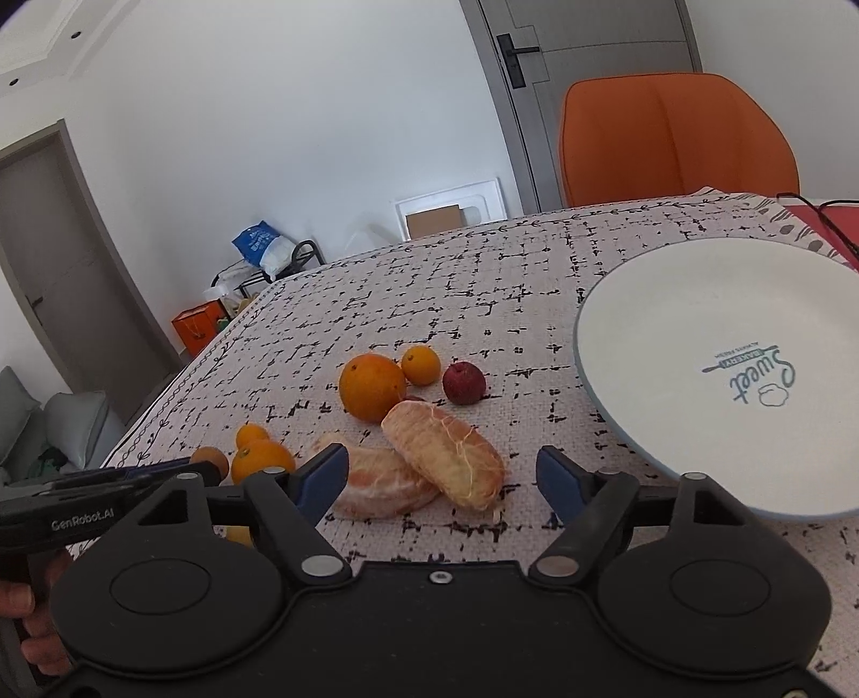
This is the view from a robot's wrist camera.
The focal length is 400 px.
**Question:** Let me know whether the small round brown fruit at (463, 381) exceeds 10 mm in width. (Y/N)
**Answer:** Y.

